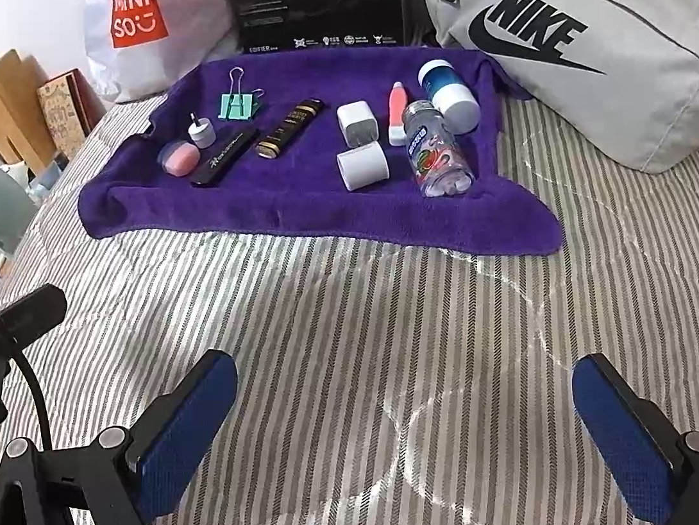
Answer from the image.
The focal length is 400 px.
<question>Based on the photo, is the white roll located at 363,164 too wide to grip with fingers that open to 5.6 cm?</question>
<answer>No.</answer>
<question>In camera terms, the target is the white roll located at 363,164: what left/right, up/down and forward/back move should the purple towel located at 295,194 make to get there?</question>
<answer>Right 4.2 cm / up 2.3 cm / forward 2.6 cm.</answer>
